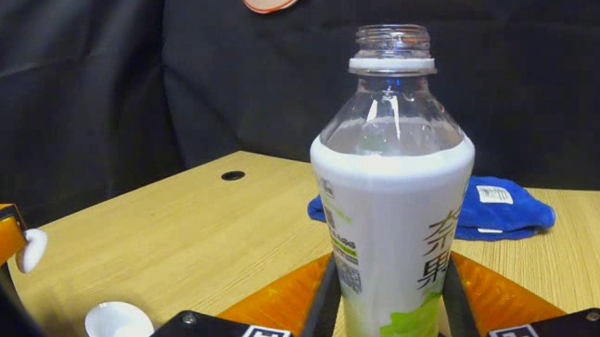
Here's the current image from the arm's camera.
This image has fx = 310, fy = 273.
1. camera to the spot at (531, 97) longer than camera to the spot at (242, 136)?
No
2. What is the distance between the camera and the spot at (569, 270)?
20.6 cm
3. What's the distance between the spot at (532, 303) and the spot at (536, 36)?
39.3 cm
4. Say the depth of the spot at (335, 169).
8.6 cm
